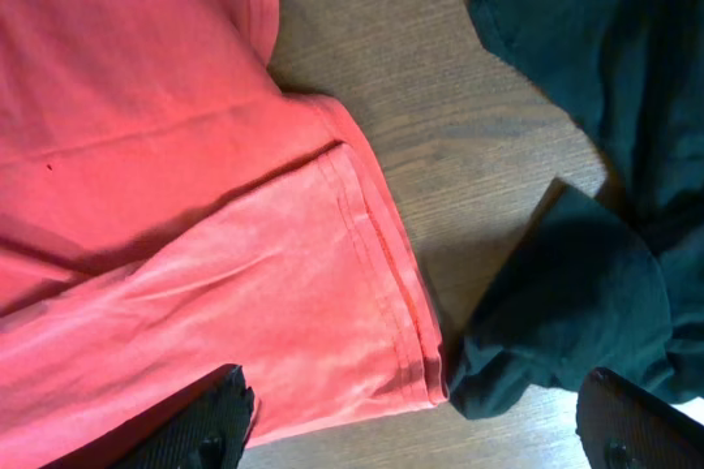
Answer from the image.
Operator: How distant is the navy garment at <668, 295> from the gripper fingertips, in millimetres? Just the number.
Robot: 164
